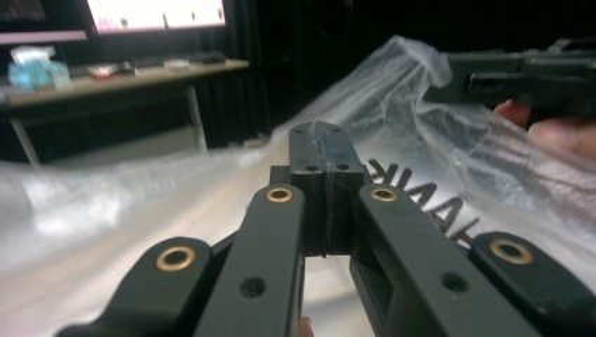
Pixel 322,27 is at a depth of 1.4 m.
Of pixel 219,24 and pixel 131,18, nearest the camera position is pixel 131,18.
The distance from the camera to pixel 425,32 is 1.1 m.
